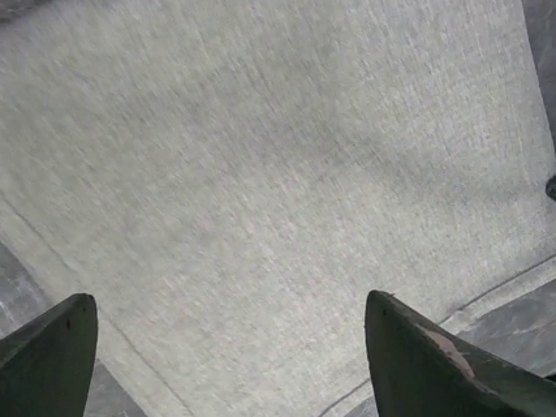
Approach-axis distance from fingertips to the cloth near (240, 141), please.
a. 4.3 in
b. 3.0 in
a.
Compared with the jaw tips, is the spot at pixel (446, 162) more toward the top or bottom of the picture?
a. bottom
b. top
b.
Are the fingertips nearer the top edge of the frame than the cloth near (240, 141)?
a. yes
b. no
b.
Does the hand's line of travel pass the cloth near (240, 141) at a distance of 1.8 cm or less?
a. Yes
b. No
b.
